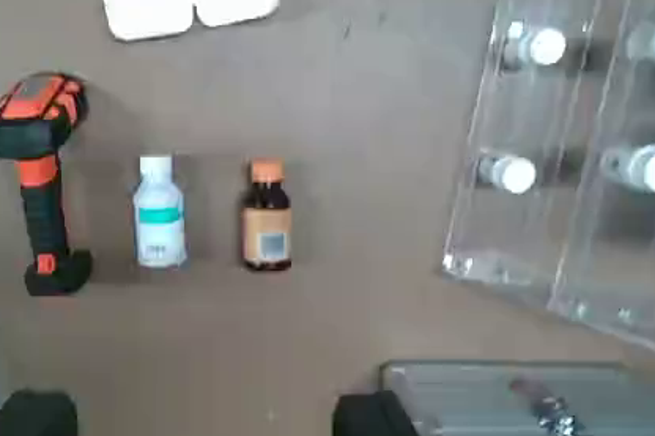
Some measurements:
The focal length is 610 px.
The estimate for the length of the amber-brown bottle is 9.9cm.
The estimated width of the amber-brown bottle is 4.3cm.
